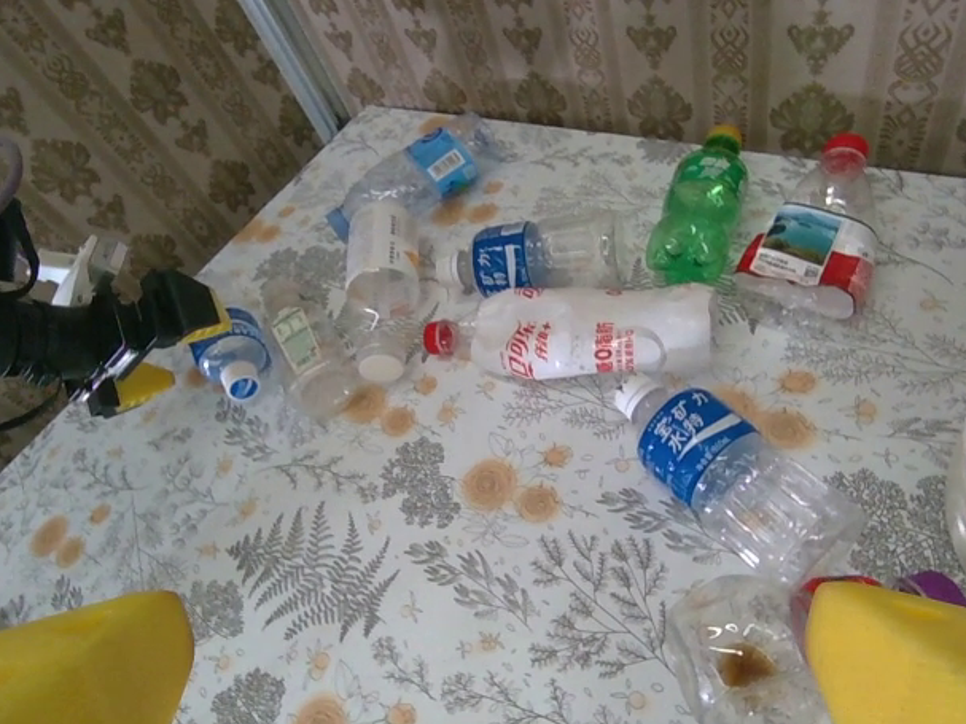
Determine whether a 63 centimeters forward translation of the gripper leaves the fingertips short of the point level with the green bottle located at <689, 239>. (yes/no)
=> No
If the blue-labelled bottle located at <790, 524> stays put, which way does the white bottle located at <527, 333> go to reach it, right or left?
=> Right
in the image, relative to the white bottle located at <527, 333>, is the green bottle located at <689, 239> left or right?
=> Right
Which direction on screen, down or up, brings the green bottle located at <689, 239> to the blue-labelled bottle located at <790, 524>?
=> Down
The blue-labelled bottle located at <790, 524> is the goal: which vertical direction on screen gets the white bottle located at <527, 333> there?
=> Down
